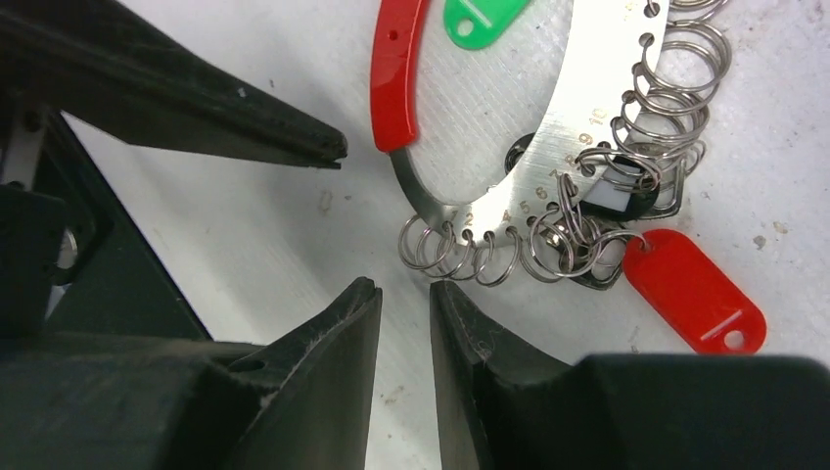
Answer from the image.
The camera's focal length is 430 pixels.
Suppose an object were set at the exact midpoint of the green key seen at <480, 24> and the red oval plastic tag seen at <672, 273>. Would it show up left of the green key seen at <480, 24> in the image?
=> No
If a robot correctly reported which side of the green key seen at <480, 24> the red oval plastic tag seen at <672, 273> is on, what did it report, right or left?
=> Right
